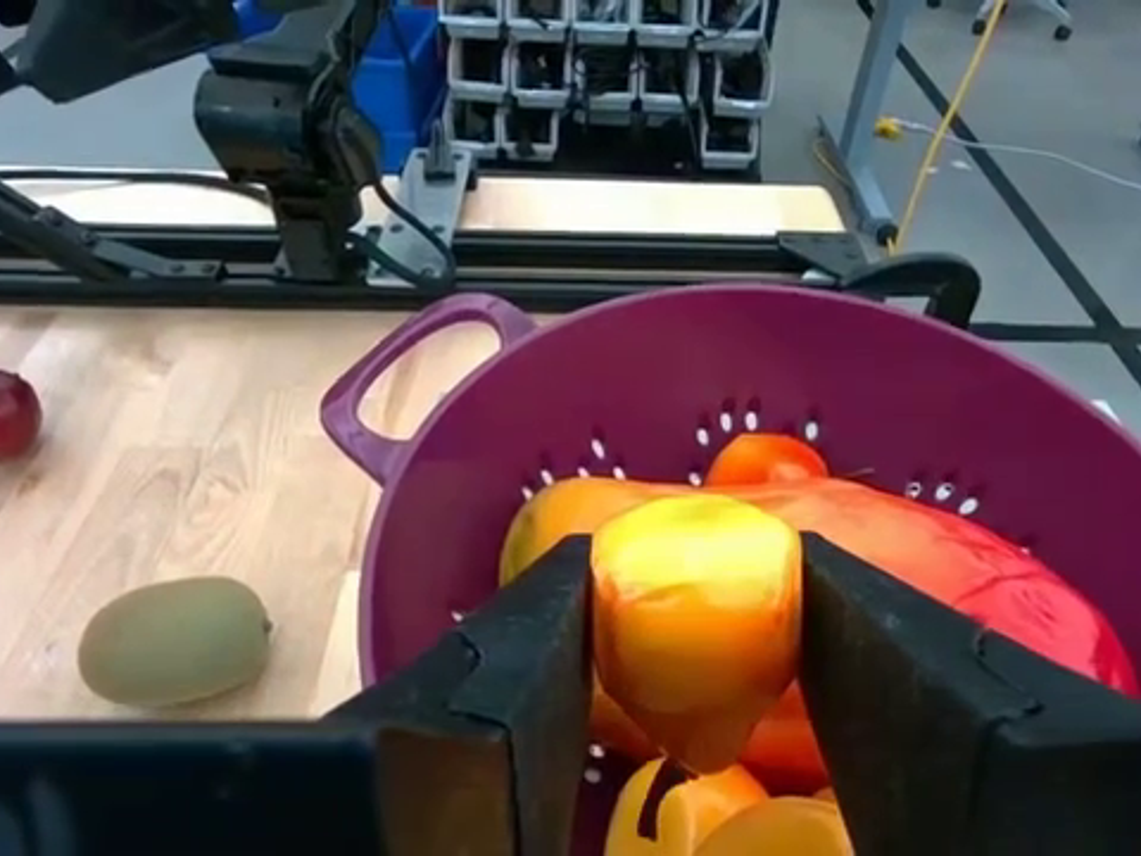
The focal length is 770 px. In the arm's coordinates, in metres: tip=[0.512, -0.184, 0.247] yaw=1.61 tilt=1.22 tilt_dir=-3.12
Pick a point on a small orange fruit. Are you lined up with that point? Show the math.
Small orange fruit: pixel (695, 605)
Where the gripper would land if lowered vertically: (687, 560)
Gap right in the picture ≈ -0.002 m
Gap up in the picture ≈ -0.018 m
Picture right, in the arm's axes = (cos(yaw), sin(yaw)) = (cos(1.61), sin(1.61)) = (-0.039, 0.999)
Picture up, in the arm's axes = (-sin(yaw), cos(yaw)) = (-0.999, -0.039)
Move = gap right × picture right + gap up × picture up = -0.002 × (-0.039, 0.999) + (-0.018) × (-0.999, -0.039) = (0.018, -0.001) m
Goal = tip + move = (0.512, -0.184) + (0.018, -0.001) = (0.530, -0.185) m
Distance to move = √(0.018² + (-0.001)²) = 0.018 m
Lined up (within 0.02 m)? 0.018 < 0.02, so yes
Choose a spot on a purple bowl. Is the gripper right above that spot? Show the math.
Purple bowl: pixel (990, 476)
Where the gripper would land if lowered vertically: (687, 560)
Gap right in the picture ≈ 0.077 m
Gap up in the picture ≈ 0.054 m
Picture right, in the arm's axes = (cos(yaw), sin(yaw)) = (cos(1.61), sin(1.61)) = (-0.039, 0.999)
Picture up, in the arm's axes = (-sin(yaw), cos(yaw)) = (-0.999, -0.039)
Move = gap right × picture right + gap up × picture up = 0.077 × (-0.039, 0.999) + 0.054 × (-0.999, -0.039) = (-0.057, 0.075) m
Goal = tip + move = (0.512, -0.184) + (-0.057, 0.075) = (0.455, -0.109) m
Distance to move = √((-0.057)² + 0.075²) = 0.094 m
Lined up (within 0.02 m)? 0.094 ≥ 0.02, so no
